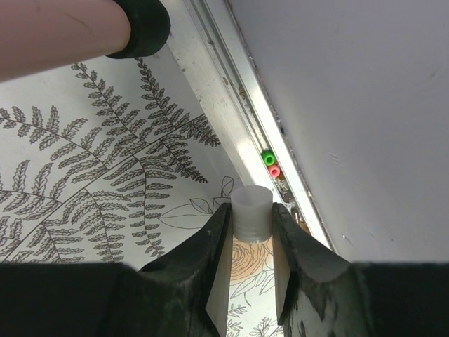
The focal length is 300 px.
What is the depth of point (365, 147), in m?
0.115
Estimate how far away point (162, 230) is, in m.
0.146
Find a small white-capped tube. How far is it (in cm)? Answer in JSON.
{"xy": [252, 196], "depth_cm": 13.9}
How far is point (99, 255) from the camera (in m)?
0.142
